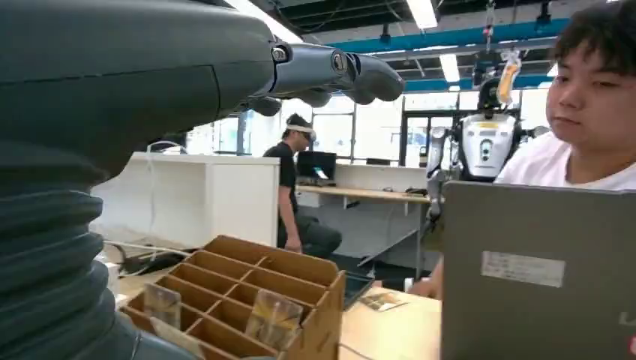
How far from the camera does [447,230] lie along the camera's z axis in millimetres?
329

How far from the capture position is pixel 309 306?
0.310m

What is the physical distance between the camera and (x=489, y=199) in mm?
310
